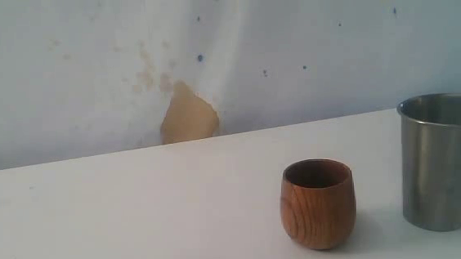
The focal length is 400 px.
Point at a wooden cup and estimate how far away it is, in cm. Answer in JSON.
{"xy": [318, 198], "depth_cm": 37.5}
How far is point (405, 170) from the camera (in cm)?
40.9
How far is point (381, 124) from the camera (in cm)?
68.2
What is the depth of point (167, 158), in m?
0.68
